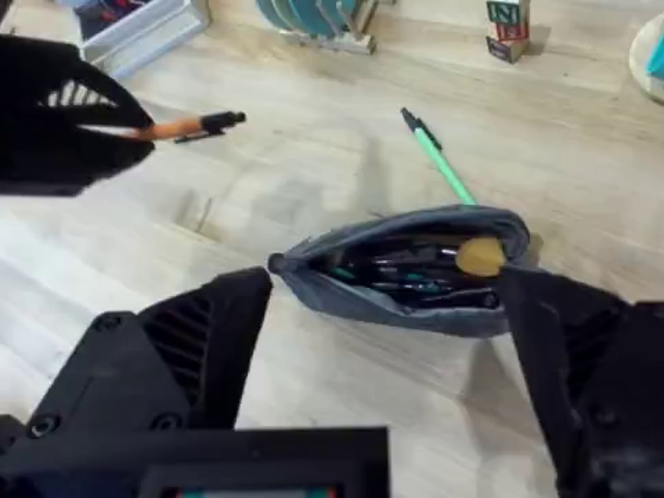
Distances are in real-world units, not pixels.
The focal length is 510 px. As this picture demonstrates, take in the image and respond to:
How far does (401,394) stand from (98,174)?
0.30m

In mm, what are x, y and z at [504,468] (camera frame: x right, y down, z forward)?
(143, 182, 410)

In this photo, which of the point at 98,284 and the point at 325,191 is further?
the point at 98,284

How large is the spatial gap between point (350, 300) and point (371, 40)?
0.31 metres

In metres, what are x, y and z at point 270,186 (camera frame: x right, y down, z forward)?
(-0.069, -0.072, 0.586)

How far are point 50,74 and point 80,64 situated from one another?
0.02 m

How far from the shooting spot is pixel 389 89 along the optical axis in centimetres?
55.2

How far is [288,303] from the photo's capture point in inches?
21.11

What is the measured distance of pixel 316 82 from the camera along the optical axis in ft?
1.96

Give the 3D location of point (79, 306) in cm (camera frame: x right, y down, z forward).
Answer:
(-31.0, 7.1, 65.9)

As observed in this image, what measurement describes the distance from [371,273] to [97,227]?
1.317 ft

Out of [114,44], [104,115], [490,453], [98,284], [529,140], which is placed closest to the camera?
[104,115]

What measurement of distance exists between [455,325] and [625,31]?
0.33m

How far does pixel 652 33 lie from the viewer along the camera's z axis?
17.26 inches

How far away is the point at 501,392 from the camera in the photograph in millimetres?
425

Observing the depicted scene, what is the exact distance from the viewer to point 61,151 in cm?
31.4

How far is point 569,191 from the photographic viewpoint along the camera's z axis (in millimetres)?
443

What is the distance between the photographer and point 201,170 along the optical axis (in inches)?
24.99

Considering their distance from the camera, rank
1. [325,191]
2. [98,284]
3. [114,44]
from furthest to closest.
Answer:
[114,44] > [98,284] > [325,191]

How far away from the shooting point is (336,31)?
57.3 centimetres

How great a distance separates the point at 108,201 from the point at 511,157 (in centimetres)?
50.8

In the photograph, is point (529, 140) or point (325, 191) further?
point (325, 191)

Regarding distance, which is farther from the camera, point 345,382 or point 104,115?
point 345,382
